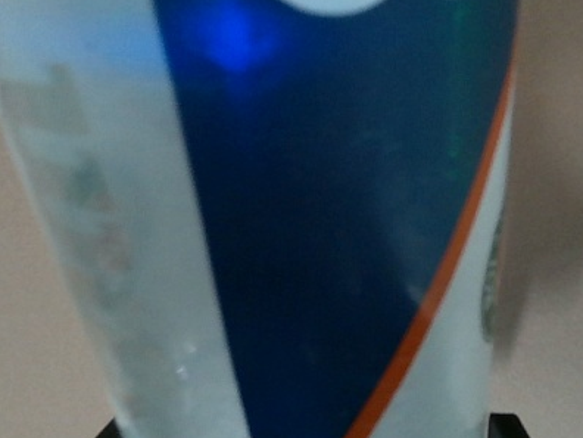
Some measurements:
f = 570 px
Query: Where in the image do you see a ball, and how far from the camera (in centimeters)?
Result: I don't see any ball in this image.
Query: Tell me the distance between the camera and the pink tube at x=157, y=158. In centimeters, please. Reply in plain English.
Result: I can't answer that: there isn't a pink tube in the photo.
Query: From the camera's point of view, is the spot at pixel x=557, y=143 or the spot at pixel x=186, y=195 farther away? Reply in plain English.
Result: The spot at pixel x=557, y=143 lies farther out.
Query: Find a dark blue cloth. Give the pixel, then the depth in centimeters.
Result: I can't answer that: there isn't a dark blue cloth in the photo.
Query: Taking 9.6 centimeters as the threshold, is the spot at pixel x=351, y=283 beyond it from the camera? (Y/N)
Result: N
